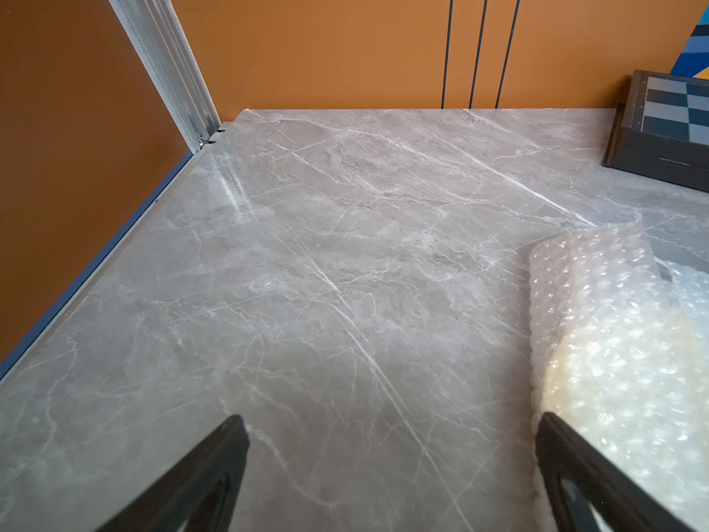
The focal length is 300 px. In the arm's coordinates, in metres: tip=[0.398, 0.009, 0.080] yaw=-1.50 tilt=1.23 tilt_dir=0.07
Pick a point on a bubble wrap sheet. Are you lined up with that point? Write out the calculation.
Bubble wrap sheet: pixel (682, 369)
Spot straight below the gripper: (395, 474)
Gap right in the picture ≈ 0.121 m
Gap up in the picture ≈ 0.025 m
Picture right, in the arm's axes = (cos(yaw), sin(yaw)) = (cos(-1.50), sin(-1.50)) = (0.071, -0.997)
Picture up, in the arm's axes = (-sin(yaw), cos(yaw)) = (0.997, 0.071)
Move = gap right · picture right + gap up · picture up = 0.121 · (0.071, -0.997) + 0.025 · (0.997, 0.071) = (0.034, -0.119) m
Target = tip + move = (0.398, 0.009) + (0.034, -0.119) = (0.432, -0.110) m
Length of the move = √(0.034² + (-0.119)²) = 0.124 m
Lined up (within 0.02 m)? 0.124 ≥ 0.02, so no
